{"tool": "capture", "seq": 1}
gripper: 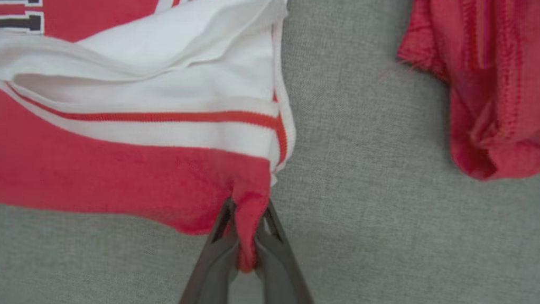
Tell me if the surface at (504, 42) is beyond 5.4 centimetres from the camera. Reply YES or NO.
YES
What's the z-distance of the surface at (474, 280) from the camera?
Approx. 15.1 centimetres
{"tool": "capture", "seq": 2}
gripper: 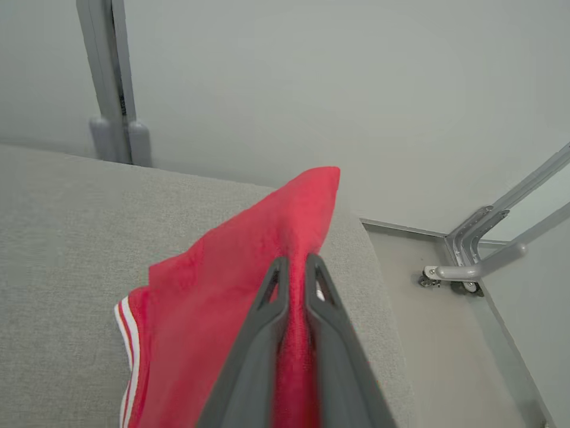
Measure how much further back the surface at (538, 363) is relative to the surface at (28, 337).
Approx. 38.2 centimetres
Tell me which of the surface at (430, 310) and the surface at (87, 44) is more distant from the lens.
The surface at (430, 310)
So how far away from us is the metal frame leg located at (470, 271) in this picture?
Approx. 82.4 centimetres
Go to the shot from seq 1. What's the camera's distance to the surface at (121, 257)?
Approx. 13.3 centimetres
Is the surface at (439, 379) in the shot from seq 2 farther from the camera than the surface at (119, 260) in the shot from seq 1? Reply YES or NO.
YES
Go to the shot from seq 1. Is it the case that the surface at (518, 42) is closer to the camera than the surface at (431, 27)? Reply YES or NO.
YES
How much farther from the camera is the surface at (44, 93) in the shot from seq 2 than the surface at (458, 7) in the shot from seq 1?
31.8 centimetres
